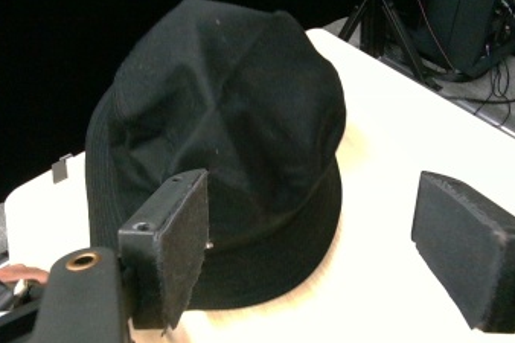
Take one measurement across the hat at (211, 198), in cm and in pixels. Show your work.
True size ≈ 23.7 cm
Edge pixels: (206, 308), (222, 3)
Size in pixels = √((222 − 206)² + (308 − 3)²) = 305 px
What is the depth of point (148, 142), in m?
0.21
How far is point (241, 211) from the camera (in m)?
0.20
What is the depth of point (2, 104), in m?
0.97
